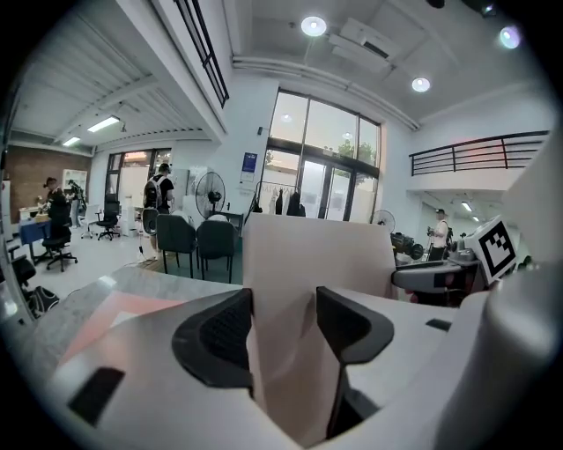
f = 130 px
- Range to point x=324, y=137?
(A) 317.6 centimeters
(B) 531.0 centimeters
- A
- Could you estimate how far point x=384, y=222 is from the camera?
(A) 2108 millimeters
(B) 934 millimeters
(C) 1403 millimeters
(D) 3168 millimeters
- D
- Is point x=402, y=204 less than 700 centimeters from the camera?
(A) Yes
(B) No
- A
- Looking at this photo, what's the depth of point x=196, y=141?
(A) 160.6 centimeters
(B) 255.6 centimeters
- B
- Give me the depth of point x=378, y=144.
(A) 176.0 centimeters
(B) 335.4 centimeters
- B
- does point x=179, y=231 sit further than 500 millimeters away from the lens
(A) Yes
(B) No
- A
